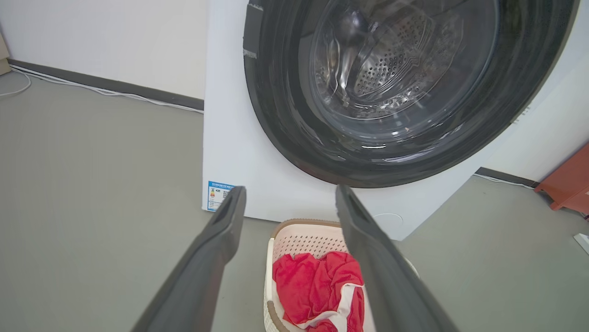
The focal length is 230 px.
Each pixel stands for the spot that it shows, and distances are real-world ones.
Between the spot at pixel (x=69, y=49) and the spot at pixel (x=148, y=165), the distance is 68.3 centimeters.
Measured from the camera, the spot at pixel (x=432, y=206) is 56.3 centimeters away.
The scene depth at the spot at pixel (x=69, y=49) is 86.4 centimeters.
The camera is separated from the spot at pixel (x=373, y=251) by 7.0 centimeters.
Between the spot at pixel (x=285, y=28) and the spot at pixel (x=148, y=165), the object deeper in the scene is the spot at pixel (x=148, y=165).
